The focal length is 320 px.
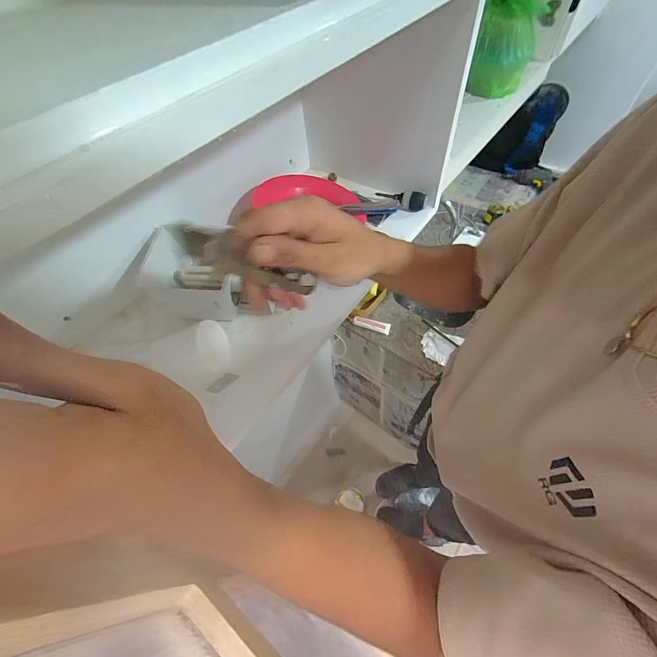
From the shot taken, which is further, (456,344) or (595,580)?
(456,344)

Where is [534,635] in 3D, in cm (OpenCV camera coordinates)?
(12.8, 19.0, 19.6)

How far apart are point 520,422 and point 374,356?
102.4 centimetres

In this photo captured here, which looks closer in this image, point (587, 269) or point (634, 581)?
point (634, 581)

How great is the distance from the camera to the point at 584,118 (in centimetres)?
161.3

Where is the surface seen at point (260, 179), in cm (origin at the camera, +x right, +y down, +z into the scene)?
(-16.1, -35.2, 74.6)

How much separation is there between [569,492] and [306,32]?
41.5 centimetres

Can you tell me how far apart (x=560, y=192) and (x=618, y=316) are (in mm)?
122

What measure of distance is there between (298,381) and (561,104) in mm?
1994

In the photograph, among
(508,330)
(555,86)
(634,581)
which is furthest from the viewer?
(555,86)

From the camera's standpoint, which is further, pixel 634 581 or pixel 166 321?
pixel 166 321

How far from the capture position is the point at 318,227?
0.776ft

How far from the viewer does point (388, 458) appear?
1.891 meters

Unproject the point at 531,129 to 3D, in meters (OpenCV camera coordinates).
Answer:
(0.993, -0.971, 1.544)

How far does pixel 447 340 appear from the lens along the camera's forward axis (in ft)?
3.784

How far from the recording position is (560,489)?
26.1 cm

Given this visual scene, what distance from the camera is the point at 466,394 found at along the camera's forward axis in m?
0.430

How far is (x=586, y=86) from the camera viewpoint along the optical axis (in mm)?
1484

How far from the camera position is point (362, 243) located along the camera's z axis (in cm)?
25.6

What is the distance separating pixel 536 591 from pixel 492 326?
0.249 m

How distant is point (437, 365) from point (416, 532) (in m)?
0.738

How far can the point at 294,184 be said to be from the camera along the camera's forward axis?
65.4 cm

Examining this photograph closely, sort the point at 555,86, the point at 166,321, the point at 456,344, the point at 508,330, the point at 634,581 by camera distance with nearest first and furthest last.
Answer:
the point at 634,581, the point at 508,330, the point at 166,321, the point at 456,344, the point at 555,86
